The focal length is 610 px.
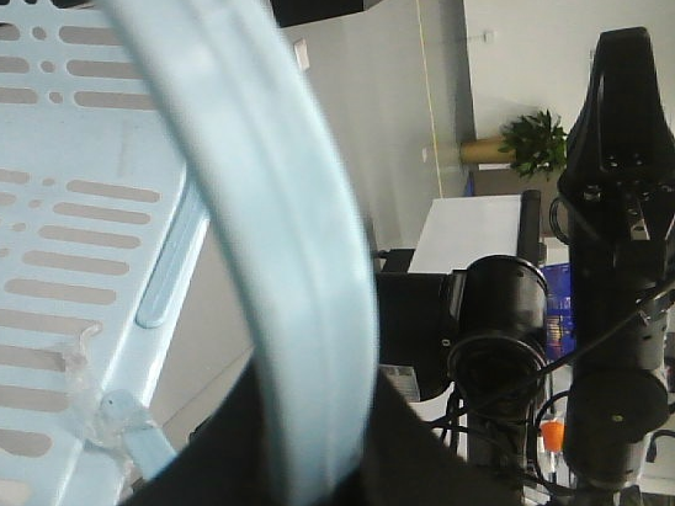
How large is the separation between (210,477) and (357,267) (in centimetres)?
3.0

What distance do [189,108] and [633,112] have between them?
1.008 feet

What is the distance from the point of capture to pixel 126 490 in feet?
0.666

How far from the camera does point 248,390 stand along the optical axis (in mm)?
91

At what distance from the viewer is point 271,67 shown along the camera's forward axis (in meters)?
0.067

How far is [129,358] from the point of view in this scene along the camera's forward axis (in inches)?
9.70

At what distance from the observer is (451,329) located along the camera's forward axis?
441mm

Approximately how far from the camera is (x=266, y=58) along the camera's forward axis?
0.066 metres

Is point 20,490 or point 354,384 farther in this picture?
point 20,490

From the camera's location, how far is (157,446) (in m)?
0.211

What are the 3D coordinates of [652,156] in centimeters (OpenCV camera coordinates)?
(16.1, -5.0, 32.0)

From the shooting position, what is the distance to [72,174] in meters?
0.286

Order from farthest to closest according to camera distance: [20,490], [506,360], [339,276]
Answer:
[506,360]
[20,490]
[339,276]

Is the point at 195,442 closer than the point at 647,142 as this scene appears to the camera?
Yes

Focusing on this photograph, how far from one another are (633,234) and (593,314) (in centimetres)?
5.5

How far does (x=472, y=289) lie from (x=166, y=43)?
451 mm

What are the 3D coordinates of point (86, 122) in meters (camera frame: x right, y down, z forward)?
(-0.127, -0.066, 0.301)

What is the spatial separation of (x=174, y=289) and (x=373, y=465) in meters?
0.216

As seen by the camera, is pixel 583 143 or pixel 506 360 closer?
pixel 583 143

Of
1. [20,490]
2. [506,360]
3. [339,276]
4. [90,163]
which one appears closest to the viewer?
[339,276]

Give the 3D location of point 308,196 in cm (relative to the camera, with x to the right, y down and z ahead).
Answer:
(-0.3, -0.6, 6.9)

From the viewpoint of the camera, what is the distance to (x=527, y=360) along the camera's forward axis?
0.456 m
